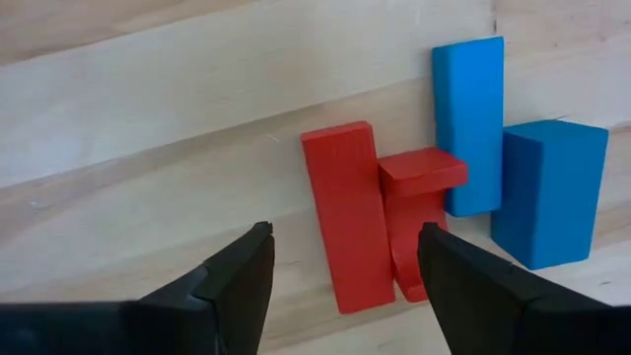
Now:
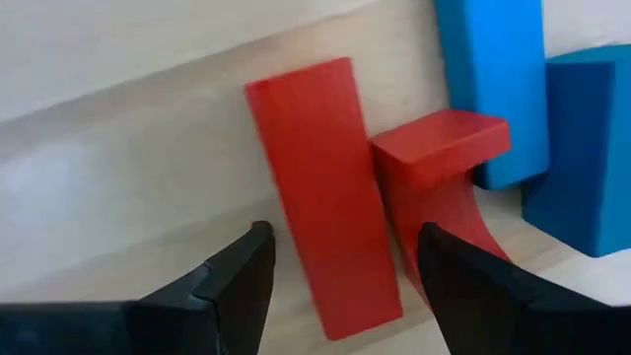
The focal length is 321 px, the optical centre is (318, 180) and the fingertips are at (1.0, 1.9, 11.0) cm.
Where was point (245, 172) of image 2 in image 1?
[294, 190]
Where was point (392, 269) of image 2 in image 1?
[390, 265]
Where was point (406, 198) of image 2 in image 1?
[395, 206]
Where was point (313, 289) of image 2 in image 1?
[332, 276]
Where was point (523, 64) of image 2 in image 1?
[485, 131]
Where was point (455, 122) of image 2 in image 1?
[433, 159]
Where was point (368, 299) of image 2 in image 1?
[372, 285]
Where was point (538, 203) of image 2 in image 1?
[499, 229]
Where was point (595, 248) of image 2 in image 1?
[531, 264]
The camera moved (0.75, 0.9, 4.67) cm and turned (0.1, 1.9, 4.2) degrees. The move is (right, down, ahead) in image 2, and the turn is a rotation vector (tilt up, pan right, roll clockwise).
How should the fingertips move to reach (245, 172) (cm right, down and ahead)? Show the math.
In image 1: (294, 190)
Lens distortion: small
Corrected for the turn = (294, 190) rotated by (-0.1, -1.9, -4.2) degrees = (284, 193)
Disparity in x = 284 - 245 = 39 px
Pixels from centre = 284 - 318 = -34 px
Depth = (focal length × move right - pixels from centre × move ahead) / disparity = (321 × 0.75 - (-34) × 4.67) / 39 = (240.75 - (-158.78)) / 39 = 399.53 / 39 = 10.2 cm
Right of the camera = (x - centre x) × depth / focal length = (245 - 318) × 10.2 / 321 = -2.3 cm
Down from the camera = (y - centre y) × depth / focal length = (172 - 180) × 10.2 / 321 = -0.3 cm
From the fingertips = (right, down, depth) - fingertips = (-2.3, -0.3, 10.2) - (1.0, 1.9, 11.0) = (-3.3, -2.2, -0.8) cm
Between the fingers? no
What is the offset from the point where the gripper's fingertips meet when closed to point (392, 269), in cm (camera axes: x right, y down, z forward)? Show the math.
In image 1: (390, 265)
Lens distortion: small
Corrected for the turn = (390, 265) rotated by (-0.1, -1.9, -4.2) degrees = (385, 260)
Disparity in y = 260 - 269 = -9 px, too small to triangulate
Depth by eye ≈ 10.6 cm
Right of the camera = (x - centre x) × depth / focal length = (392 - 318) × 10.6 / 321 = 2.4 cm
Down from the camera = (y - centre y) × depth / focal length = (269 - 180) × 10.6 / 321 = 2.9 cm
From the fingertips = (right, down, depth) - fingertips = (2.4, 2.9, 10.6) - (1.0, 1.9, 11.0) = (1.4, 1.0, -0.4) cm
Between the fingers? yes
